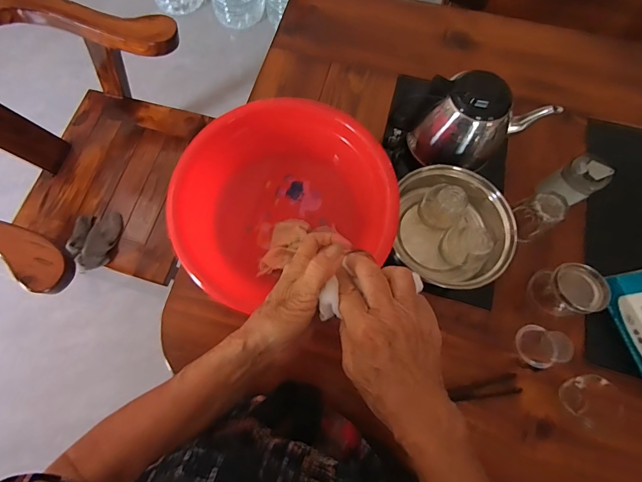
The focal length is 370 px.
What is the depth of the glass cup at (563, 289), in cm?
49.8
